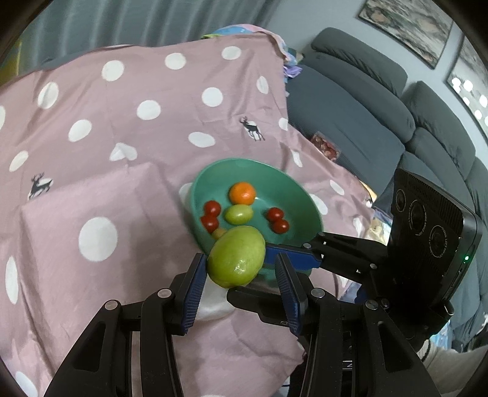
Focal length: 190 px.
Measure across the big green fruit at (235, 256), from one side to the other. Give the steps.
Real size ≈ 3.3 cm
Edges: (218, 239), (255, 276)
Apparent size = √((255 − 218)² + (276 − 239)²) = 52 px
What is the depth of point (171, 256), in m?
0.230
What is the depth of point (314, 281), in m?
0.298
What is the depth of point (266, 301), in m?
0.098
